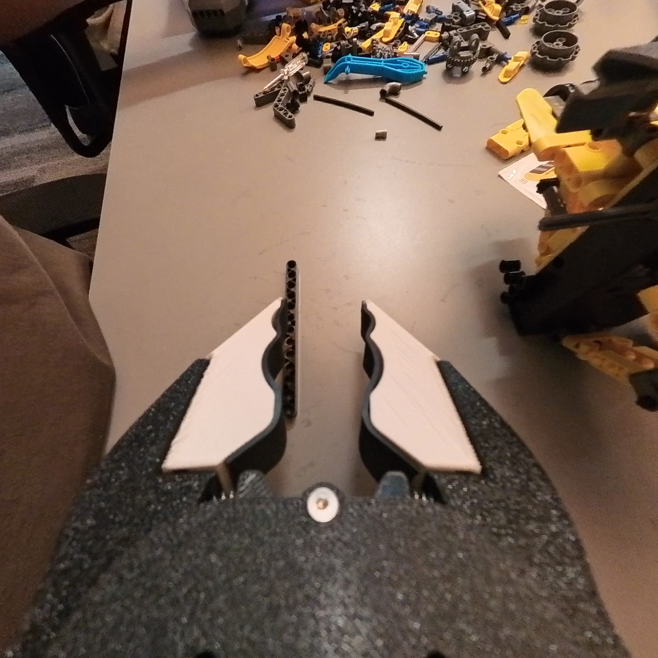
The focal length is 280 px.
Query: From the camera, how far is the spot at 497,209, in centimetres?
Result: 20.2
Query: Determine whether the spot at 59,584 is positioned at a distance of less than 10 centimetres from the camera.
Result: Yes
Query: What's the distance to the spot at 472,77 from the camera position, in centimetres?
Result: 26.3
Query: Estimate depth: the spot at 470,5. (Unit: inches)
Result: 11.8
